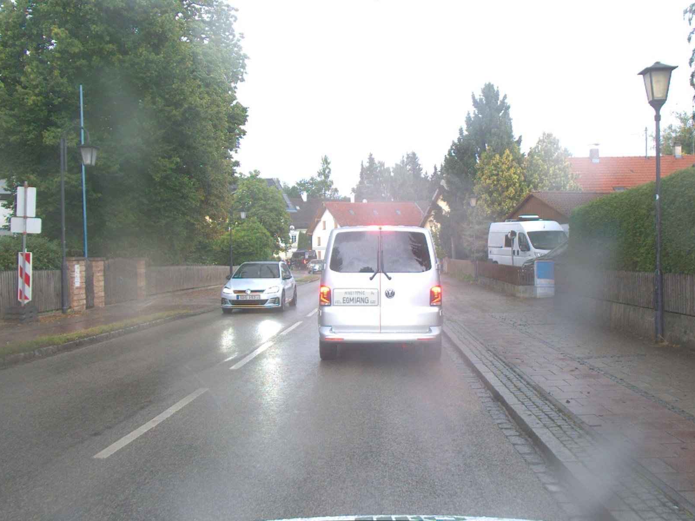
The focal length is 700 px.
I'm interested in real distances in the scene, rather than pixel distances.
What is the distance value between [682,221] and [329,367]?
554cm

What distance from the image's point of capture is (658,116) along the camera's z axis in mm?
10682

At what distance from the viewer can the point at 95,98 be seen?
2581cm

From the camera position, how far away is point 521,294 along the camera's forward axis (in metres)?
24.2

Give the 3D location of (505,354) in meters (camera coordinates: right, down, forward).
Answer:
(2.33, 1.32, 10.26)

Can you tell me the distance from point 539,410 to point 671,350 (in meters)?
4.64

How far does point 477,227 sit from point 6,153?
863 inches

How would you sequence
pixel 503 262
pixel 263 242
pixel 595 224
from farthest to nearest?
pixel 263 242, pixel 503 262, pixel 595 224

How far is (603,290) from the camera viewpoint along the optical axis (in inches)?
558

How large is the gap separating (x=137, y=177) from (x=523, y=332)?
52.1 ft

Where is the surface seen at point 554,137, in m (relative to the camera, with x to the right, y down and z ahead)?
(11.54, -6.51, 38.68)

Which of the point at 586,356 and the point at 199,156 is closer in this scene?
the point at 586,356

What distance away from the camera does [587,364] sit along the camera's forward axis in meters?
9.07

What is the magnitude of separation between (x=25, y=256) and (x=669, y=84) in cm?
1356

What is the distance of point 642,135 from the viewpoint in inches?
1859

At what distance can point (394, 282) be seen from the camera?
985 centimetres

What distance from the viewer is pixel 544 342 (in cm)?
1140

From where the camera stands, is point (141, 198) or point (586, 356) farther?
point (141, 198)

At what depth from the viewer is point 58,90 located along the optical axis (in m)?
22.6

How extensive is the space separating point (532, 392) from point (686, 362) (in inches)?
109

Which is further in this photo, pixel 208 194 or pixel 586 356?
pixel 208 194

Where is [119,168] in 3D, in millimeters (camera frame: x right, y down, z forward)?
(-7250, -2800, 22556)

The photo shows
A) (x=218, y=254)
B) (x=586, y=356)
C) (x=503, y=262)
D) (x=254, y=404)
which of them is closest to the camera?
(x=254, y=404)
